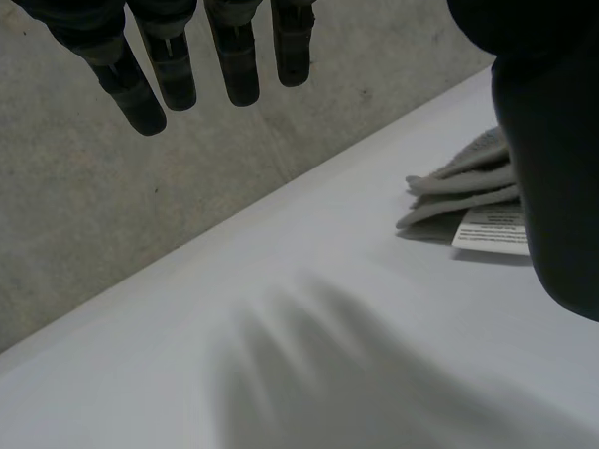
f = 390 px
> Depth to the point at (375, 82), please. (Unit: centimeters)
74.7 centimetres
> Which sits in front relative to the camera, the point at (578, 424) or the point at (218, 383)?
the point at (578, 424)
> I want to know how far the point at (215, 110) is from the camera. (Unit: centimeters)
65.4 centimetres
> Say how far the point at (298, 344) is from the point at (344, 280). (Unit: centimeters)
7.0 centimetres
> Where along the depth axis is the point at (344, 280), counting from the camera? (Unit: centimeters)
30.0 centimetres
